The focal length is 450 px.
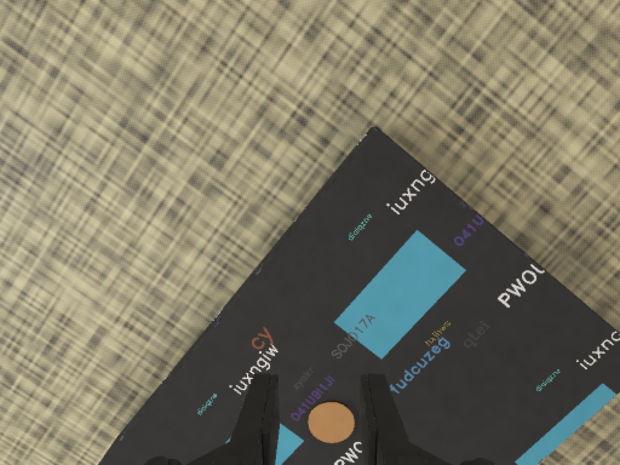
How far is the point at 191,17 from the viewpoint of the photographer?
203 millimetres

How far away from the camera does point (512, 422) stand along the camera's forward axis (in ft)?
0.697

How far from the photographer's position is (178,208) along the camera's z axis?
0.224 m

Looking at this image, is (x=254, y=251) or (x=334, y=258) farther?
(x=254, y=251)

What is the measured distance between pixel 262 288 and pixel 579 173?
0.159 m

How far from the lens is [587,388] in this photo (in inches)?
8.14

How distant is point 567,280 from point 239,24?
0.201 metres

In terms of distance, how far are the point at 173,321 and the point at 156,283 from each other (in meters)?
0.022

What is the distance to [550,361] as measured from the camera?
20.5 centimetres

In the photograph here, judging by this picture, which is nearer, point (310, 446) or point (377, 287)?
point (377, 287)

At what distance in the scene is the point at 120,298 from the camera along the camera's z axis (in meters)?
0.236

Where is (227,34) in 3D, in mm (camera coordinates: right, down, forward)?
(-38, -91, 204)

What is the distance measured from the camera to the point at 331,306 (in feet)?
0.666

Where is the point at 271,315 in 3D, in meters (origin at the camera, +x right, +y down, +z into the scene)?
(-0.018, 0.038, 0.205)

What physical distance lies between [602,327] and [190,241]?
198 millimetres

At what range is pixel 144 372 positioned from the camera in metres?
0.246

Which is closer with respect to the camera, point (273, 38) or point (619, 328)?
point (273, 38)
